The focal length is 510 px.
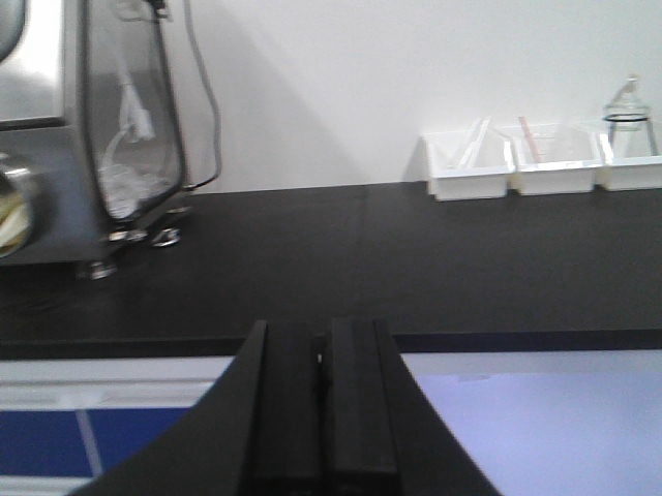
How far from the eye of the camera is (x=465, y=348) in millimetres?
533

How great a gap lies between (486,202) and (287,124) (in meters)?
0.504

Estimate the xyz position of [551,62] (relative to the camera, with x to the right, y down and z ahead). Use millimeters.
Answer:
(508, -357, 1128)

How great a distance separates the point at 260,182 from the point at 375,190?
0.297 m

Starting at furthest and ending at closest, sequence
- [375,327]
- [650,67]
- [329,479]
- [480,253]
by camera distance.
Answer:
[650,67] > [480,253] > [375,327] > [329,479]

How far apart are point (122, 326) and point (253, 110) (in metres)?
0.724

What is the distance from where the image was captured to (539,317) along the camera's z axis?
545 mm

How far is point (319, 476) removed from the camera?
7.8 centimetres

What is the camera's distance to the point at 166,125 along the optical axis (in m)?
1.074

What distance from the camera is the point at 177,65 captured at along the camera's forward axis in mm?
1199

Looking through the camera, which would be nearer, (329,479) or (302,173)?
(329,479)

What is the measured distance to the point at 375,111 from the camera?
1.193 meters

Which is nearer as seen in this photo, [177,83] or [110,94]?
[110,94]

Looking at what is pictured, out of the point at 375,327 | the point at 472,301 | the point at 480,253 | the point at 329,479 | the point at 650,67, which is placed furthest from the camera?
the point at 650,67

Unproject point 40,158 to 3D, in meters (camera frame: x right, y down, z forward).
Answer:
(-0.388, -0.093, 0.715)

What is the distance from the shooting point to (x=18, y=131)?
704 mm

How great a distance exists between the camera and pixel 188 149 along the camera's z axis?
125.9 cm

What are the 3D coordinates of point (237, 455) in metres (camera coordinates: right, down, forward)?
(-0.012, 0.033, 0.073)

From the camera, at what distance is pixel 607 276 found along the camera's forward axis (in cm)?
62.3

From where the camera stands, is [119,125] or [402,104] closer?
[119,125]

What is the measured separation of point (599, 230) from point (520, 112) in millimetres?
471

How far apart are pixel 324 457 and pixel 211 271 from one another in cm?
69.9

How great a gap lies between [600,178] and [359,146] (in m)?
0.511
